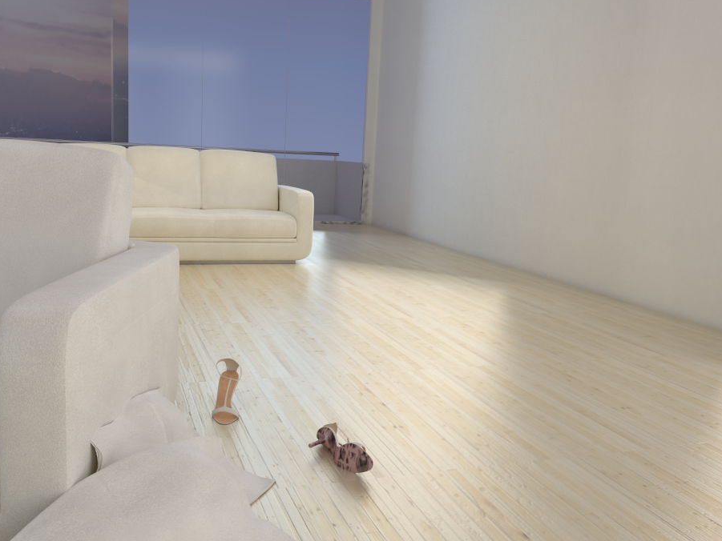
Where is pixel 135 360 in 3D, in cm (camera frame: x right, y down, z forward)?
(-52, 21, 162)

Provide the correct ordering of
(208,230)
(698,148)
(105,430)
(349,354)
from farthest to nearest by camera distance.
(208,230), (698,148), (349,354), (105,430)

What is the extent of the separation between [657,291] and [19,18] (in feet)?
39.5

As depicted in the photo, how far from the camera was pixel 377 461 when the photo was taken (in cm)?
203

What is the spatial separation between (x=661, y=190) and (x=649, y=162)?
214mm

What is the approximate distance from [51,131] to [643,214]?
462 inches

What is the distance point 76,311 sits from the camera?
128cm

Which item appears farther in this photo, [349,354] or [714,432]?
[349,354]

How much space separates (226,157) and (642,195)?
127 inches

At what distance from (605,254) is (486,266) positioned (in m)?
1.26

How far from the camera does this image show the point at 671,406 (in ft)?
8.73

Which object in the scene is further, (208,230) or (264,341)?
(208,230)

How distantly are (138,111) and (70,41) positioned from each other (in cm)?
668

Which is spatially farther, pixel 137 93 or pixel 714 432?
pixel 137 93

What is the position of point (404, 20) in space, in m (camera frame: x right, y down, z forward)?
(0.48, -2.82, 8.01)

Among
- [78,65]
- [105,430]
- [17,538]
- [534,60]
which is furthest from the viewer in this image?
[78,65]

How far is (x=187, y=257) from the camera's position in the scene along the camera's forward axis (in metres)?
5.23

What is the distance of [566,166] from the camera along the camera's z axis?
208 inches

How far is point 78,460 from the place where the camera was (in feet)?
4.29

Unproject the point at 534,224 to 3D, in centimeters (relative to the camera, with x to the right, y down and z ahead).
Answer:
(137, -36, 565)

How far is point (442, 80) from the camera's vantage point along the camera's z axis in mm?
7132

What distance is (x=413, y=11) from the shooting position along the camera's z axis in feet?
25.5

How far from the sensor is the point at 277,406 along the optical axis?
2.42 m
